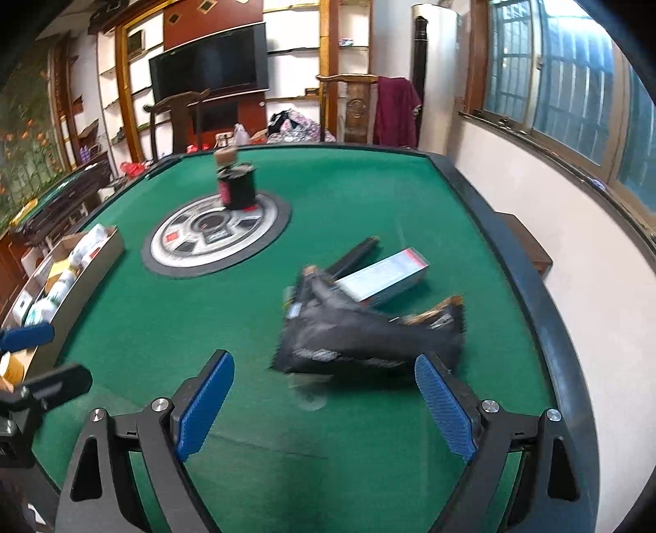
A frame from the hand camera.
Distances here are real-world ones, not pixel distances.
distance between the spot at pixel <312, 392> and the spot at pixel <283, 195> - 31 cm.
the spot at pixel <283, 195> depth (from camera) - 38 cm.
depth reading for the spot at pixel <402, 291> - 23 cm.
the spot at pixel <304, 258> or the spot at pixel <135, 368> nearer camera - The spot at pixel <135, 368>.
estimated depth of the spot at pixel <335, 415> - 15 cm.
depth reading for the spot at pixel <395, 464> - 13 cm.
